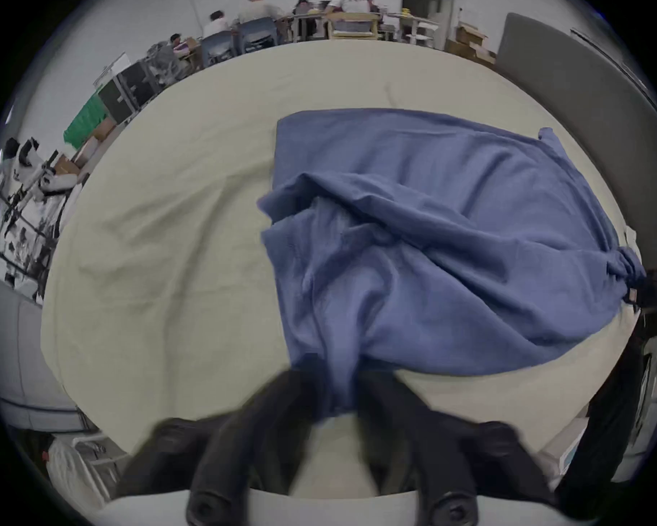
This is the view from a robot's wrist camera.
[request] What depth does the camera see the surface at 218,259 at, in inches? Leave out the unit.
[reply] 6
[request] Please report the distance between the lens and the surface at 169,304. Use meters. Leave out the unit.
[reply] 0.15
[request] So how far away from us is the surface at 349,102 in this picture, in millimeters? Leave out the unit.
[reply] 255
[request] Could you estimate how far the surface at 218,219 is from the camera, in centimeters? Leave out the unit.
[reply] 18
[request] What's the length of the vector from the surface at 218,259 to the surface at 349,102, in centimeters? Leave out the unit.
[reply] 29
